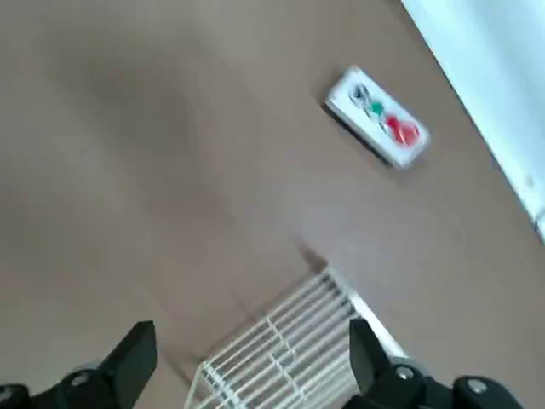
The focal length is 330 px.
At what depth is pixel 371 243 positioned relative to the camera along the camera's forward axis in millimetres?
620

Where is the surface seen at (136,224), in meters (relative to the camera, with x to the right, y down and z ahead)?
(-0.249, 0.034, 0.599)

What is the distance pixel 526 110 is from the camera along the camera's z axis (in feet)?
2.03

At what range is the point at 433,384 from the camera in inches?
3.89

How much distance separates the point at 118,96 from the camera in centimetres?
58.8

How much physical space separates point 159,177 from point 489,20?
2.192ft

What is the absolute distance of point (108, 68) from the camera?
58.5 cm

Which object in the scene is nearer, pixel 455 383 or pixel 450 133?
pixel 455 383

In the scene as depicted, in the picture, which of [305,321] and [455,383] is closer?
[455,383]

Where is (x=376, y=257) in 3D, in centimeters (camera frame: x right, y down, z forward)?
(19.5, 9.8, 62.1)

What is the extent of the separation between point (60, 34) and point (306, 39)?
1.435ft

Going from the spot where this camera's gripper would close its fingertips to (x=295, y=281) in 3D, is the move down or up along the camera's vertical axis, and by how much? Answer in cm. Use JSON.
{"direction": "down", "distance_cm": 8.6}

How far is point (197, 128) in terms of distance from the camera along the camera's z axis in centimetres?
59.7

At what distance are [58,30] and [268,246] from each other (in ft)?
1.76

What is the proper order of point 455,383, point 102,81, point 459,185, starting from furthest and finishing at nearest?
point 459,185, point 102,81, point 455,383

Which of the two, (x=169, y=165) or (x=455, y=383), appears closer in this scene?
(x=455, y=383)

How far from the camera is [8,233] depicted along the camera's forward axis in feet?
1.93

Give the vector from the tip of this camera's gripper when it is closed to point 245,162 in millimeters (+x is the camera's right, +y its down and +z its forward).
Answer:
(-42, -134, 448)

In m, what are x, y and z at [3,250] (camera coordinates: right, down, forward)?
(-0.486, 0.081, 0.590)

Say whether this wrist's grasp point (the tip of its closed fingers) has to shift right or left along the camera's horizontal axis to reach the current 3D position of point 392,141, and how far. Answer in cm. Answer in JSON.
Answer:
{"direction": "right", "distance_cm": 20.7}

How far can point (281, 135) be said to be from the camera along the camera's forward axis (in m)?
0.60

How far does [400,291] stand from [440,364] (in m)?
0.17

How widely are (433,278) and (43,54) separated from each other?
32.41 inches

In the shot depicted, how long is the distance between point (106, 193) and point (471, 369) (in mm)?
768

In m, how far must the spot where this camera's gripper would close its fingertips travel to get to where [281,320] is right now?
0.49

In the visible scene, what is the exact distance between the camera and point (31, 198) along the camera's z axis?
588mm

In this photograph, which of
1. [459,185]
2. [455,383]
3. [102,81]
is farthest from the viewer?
[459,185]
